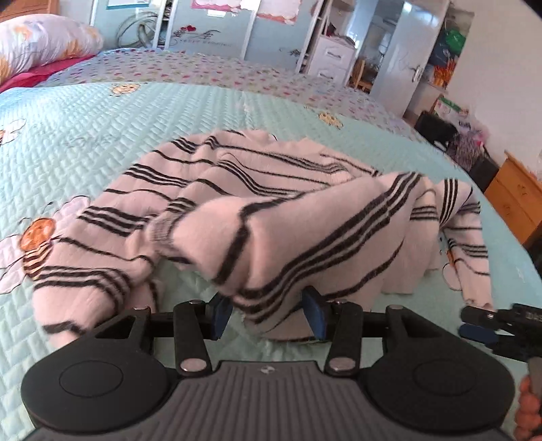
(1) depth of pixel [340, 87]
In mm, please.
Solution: Around 1154 millimeters
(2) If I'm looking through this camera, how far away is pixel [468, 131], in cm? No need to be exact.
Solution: Around 138 centimeters
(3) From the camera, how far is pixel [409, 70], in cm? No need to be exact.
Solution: Around 200 centimeters
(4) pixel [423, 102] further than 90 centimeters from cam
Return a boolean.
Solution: True
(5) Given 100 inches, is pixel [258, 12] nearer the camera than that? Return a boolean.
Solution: True
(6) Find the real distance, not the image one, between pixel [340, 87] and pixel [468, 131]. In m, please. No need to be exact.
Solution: Around 1.17 meters
